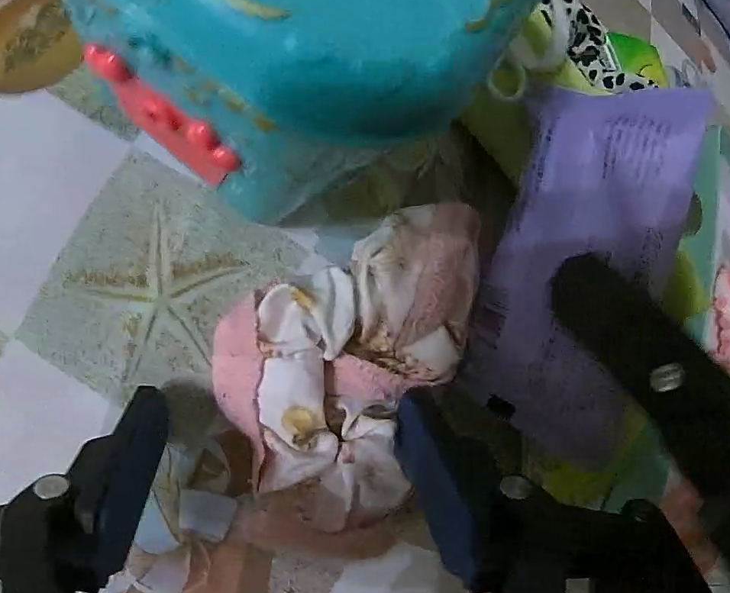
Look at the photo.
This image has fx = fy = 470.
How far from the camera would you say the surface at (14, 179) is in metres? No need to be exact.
0.10
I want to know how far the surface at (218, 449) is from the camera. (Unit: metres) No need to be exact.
0.12
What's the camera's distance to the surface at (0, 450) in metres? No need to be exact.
0.10
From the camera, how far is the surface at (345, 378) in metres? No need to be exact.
0.12
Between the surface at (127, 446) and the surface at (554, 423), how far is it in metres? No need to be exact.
0.11
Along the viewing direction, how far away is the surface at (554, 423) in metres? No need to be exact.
0.12
